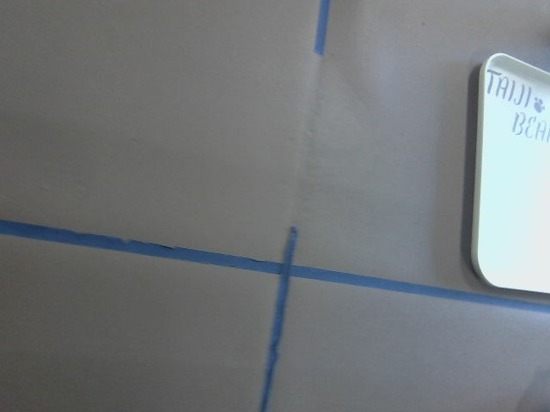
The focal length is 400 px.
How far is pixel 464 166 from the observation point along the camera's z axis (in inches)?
17.09

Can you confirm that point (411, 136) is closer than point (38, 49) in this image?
No

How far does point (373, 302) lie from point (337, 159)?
0.455 ft

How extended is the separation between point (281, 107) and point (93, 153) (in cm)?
16.2

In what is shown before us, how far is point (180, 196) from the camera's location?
31.8cm

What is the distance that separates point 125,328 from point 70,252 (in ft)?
0.22

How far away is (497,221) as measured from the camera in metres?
0.44

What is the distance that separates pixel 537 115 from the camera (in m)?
0.49

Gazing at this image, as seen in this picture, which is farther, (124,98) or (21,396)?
(124,98)

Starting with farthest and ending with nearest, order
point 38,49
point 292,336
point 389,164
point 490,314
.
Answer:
point 490,314 → point 389,164 → point 292,336 → point 38,49

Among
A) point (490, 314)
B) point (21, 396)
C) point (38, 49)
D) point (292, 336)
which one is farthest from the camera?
point (490, 314)

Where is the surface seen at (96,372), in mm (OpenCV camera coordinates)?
(-127, 117, 284)

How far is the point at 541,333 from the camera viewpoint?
45.3 centimetres

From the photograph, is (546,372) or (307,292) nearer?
(307,292)

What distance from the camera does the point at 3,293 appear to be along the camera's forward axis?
0.27 meters

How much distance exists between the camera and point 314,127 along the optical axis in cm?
37.1

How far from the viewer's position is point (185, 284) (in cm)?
31.3

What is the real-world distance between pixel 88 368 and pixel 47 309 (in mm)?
51

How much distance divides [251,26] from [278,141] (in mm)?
106

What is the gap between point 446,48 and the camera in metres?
0.44

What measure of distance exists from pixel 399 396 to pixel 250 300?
0.17 metres

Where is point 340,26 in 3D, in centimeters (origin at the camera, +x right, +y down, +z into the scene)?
(6.4, -18.0, 39.3)

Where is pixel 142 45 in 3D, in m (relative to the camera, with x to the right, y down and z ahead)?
(-0.106, -0.131, 0.319)
